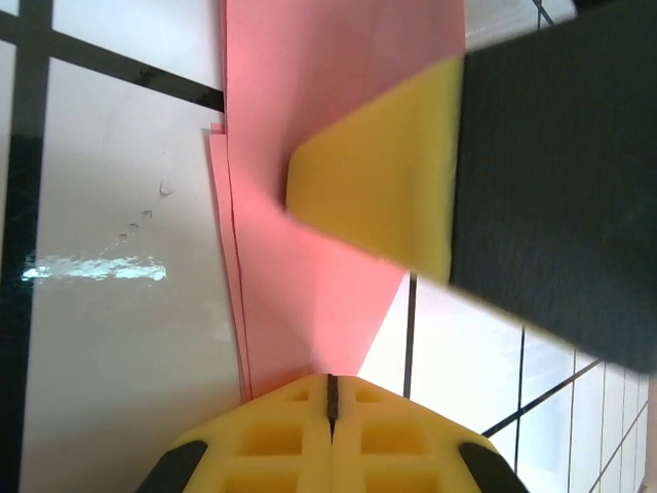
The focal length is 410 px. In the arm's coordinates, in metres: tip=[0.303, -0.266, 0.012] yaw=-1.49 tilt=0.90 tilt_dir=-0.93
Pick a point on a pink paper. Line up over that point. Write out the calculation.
Pink paper: pixel (306, 61)
Where the gripper would land: (314, 390)
Error right in the image: about -0.003 m
Error up in the image: about 0.076 m
Image right, in the arm's axes = (cos(yaw), sin(yaw)) = (cos(-1.49), sin(-1.49)) = (0.081, -0.997)
Image up, in the arm's axes = (-sin(yaw), cos(yaw)) = (0.997, 0.081)
Move = error right * image right + error up * image up = -0.003 * (0.081, -0.997) + 0.076 * (0.997, 0.081) = (0.076, 0.009) m
Goal = tip + move = (0.303, -0.266) + (0.076, 0.009) = (0.379, -0.257) m
Distance to move = sqrt(0.076^2 + 0.009^2) = 0.077 m
Already lined up (within 0.02 m)? 0.077 >= 0.02, so no
